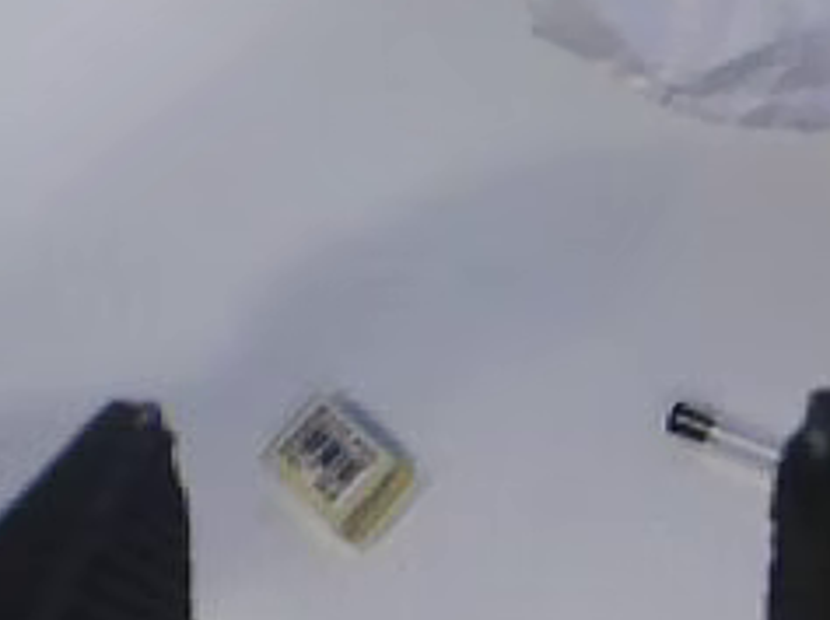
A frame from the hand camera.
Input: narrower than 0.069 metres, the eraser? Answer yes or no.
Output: yes
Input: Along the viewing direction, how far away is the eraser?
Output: 0.432 metres
